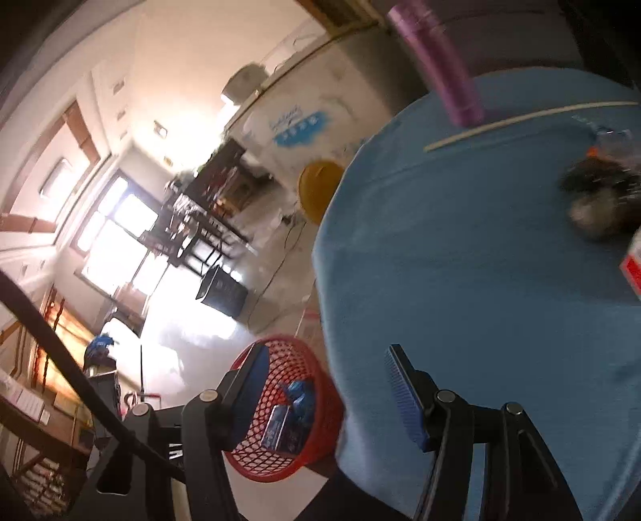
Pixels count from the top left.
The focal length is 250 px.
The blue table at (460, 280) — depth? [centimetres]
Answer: 18.5
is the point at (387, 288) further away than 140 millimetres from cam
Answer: Yep
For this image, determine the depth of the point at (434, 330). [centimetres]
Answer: 17.9
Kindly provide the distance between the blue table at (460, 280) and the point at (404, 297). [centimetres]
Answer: 5.4
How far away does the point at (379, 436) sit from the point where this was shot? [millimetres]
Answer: 158
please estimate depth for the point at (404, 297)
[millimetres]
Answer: 213
